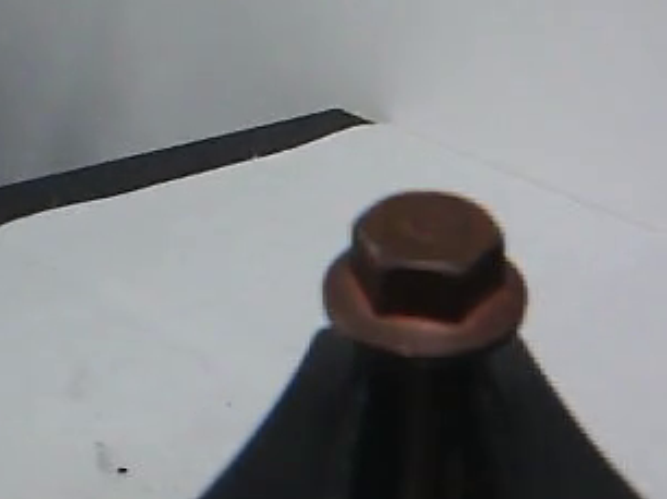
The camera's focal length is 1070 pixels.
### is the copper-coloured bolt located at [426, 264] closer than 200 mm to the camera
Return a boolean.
true

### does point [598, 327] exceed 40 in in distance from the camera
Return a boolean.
false

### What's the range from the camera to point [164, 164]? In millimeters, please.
approx. 779 mm

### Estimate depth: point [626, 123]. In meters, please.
approx. 0.752 m

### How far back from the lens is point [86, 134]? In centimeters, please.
approx. 119.2 cm

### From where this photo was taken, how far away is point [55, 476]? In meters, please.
approx. 0.465 m

